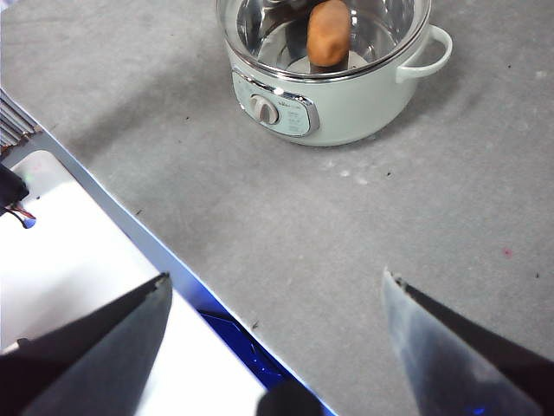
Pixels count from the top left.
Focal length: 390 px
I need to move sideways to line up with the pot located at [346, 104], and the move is 0.069 metres to the right.
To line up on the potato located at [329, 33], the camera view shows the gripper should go up.
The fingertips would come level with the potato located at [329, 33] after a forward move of 0.399 metres.
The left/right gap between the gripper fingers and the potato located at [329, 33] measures 0.056 metres to the right.
